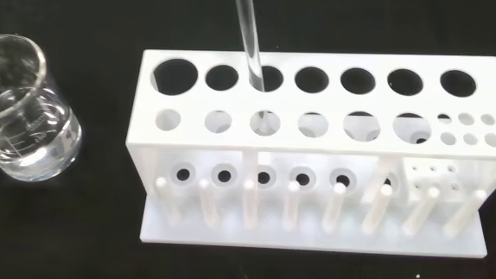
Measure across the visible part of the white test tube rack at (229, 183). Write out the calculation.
True span: about 13.1 cm
Opposite edges: (311, 248), (316, 53)
Span in pixels = sqrt((316 - 311)^2 + (248 - 53)^2) = 195 px
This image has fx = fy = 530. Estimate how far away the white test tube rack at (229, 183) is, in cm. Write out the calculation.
Distance from the camera = focal length * true span / span in pixels = 530 * 13.1 / 195 = 35.6 cm
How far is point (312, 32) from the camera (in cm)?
46.6
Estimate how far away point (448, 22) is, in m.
0.47
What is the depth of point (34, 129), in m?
0.35
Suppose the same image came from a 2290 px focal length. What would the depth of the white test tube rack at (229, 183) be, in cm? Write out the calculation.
Distance from the camera = focal length * true span / span in pixels = 2290 * 13.1 / 195 = 153.8 cm
